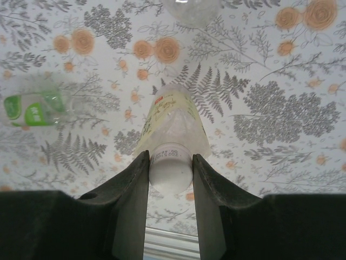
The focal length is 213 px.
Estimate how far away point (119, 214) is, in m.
0.065
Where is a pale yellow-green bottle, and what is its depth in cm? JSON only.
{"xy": [173, 122], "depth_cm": 17.4}
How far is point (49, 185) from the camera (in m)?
0.490
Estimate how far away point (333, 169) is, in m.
0.351
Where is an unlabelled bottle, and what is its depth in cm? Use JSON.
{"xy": [192, 10], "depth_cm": 31.1}
